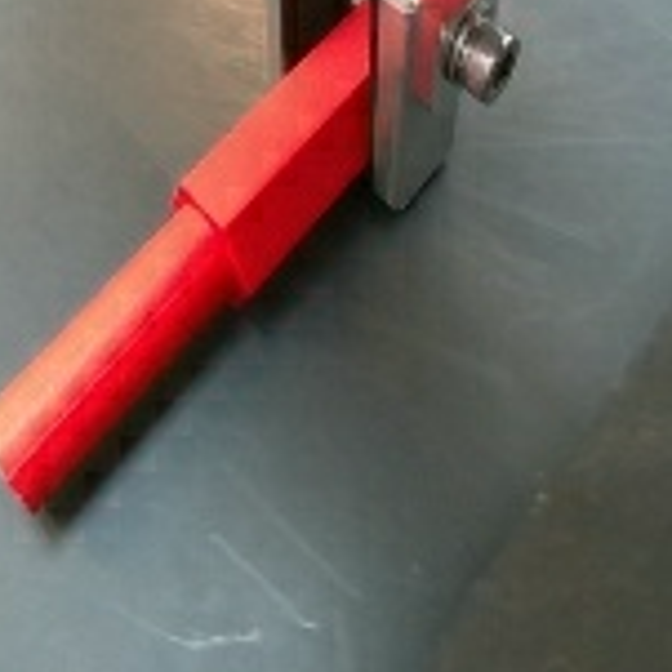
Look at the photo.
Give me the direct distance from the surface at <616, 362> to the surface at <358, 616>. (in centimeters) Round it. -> 6 cm
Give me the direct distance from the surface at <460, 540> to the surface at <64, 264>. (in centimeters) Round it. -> 9 cm
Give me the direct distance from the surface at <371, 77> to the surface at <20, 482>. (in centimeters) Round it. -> 8 cm
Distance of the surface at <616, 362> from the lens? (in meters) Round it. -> 0.13 m
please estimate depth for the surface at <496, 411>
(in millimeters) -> 127 mm
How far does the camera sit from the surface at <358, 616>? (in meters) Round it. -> 0.11 m
